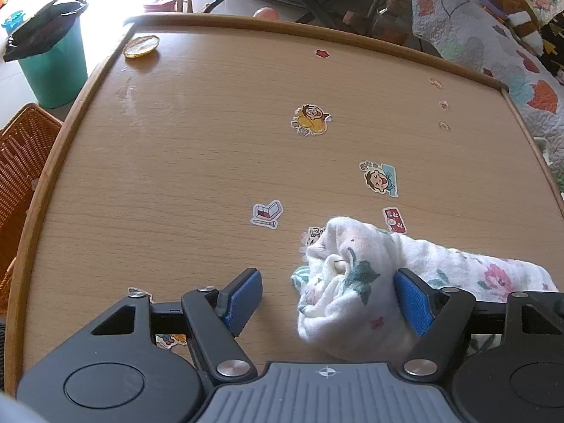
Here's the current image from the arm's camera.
Q1. For a two-finger grasp, how wide is the stickers at pixel 312,121, in mm?
A1. 27mm

Q2. The floral garment at pixel 375,280 or the wooden counter at pixel 185,161, which one's closer?
A2. the floral garment

Q3. camera to the stickers at pixel 312,121 distance pls
In mm, please.
A3. 237mm

